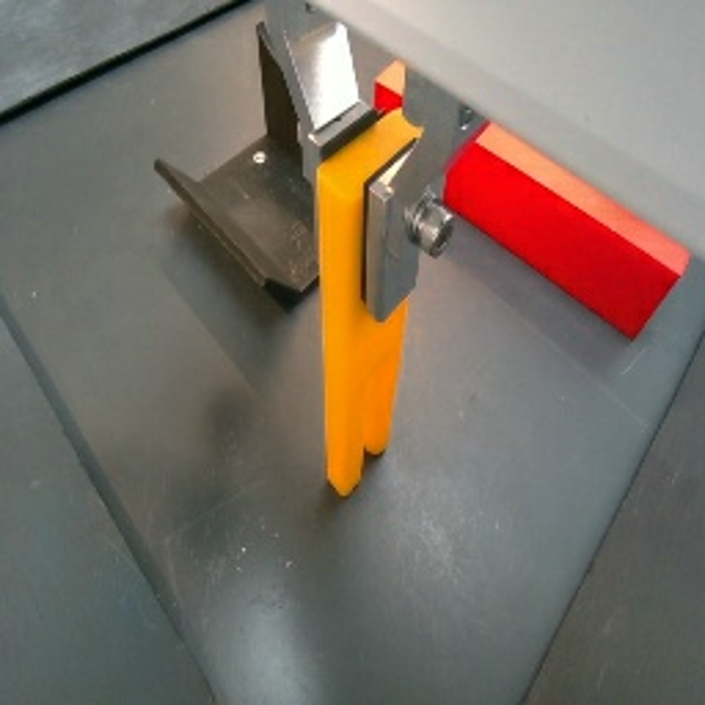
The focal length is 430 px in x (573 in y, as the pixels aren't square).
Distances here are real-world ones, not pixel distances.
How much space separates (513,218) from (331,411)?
194 mm

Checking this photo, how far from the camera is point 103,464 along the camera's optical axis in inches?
9.48

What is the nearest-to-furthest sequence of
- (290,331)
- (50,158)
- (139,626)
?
(139,626), (290,331), (50,158)

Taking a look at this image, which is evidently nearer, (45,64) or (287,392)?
(287,392)

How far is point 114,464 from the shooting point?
0.24m

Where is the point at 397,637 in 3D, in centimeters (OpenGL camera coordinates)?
(2.6, -10.4, -20.8)

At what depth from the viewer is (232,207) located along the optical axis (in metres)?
0.32

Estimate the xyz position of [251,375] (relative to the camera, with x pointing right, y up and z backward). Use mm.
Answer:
(-58, -11, -269)

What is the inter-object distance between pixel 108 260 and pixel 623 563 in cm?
34.6

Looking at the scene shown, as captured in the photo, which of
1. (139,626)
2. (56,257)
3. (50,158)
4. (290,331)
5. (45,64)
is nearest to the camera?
(139,626)

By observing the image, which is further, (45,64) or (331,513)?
(45,64)

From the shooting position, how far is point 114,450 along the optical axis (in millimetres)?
245

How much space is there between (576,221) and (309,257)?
0.584 feet

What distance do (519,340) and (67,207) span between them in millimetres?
343

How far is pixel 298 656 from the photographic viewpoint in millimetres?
203

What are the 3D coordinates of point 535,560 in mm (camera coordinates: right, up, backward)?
(101, -83, -226)

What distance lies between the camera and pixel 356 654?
0.670ft

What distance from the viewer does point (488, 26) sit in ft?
0.23

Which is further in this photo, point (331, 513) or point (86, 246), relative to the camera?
point (86, 246)

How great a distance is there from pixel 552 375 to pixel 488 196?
107mm

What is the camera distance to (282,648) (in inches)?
8.04

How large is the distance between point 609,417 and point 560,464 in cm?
4.5

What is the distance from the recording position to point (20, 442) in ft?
0.71
